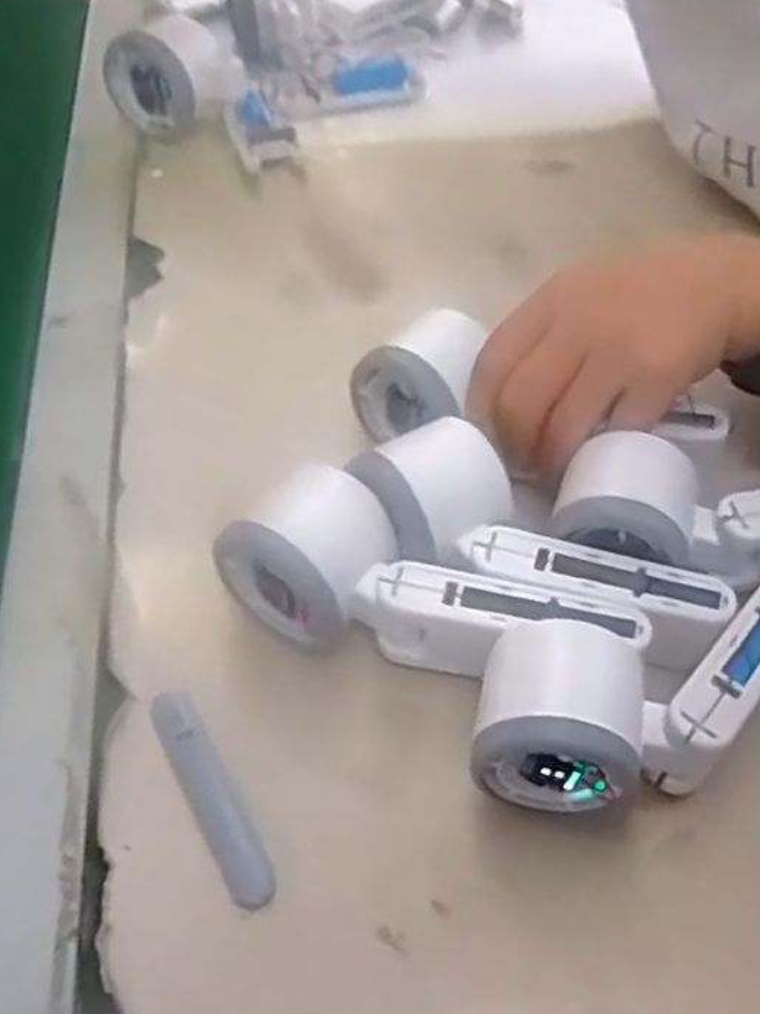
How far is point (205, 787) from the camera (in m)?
0.345
